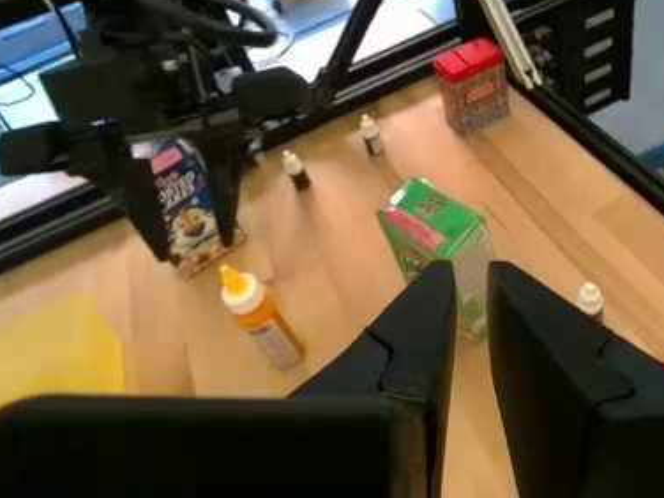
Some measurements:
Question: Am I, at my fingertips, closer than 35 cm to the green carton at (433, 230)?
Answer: yes

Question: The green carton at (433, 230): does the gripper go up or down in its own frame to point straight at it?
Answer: down

